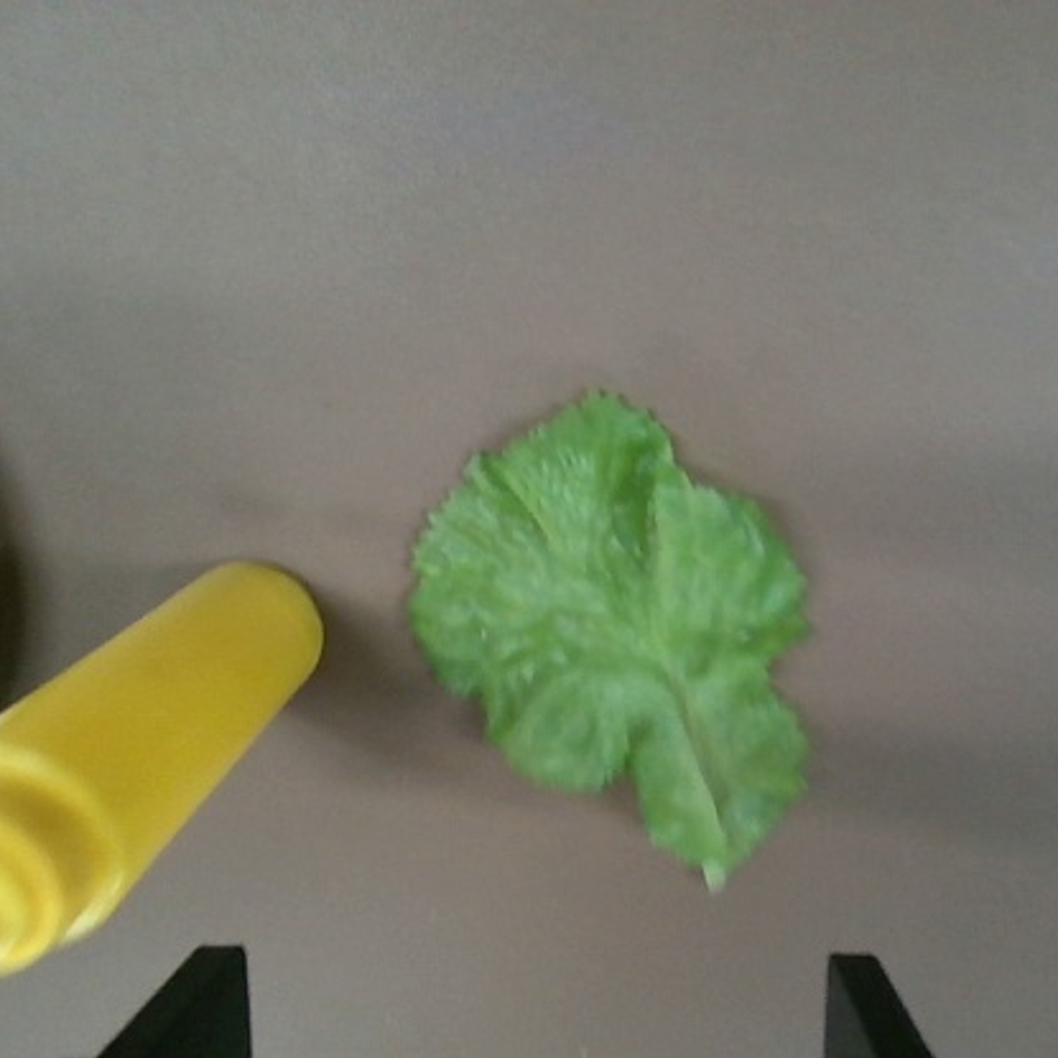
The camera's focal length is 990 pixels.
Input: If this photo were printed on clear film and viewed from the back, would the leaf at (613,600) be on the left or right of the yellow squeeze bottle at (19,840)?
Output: left
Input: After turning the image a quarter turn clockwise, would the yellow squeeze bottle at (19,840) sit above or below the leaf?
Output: above
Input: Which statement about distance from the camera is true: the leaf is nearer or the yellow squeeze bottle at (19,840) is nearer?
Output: the yellow squeeze bottle is nearer
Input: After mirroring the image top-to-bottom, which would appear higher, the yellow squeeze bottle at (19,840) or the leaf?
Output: the yellow squeeze bottle
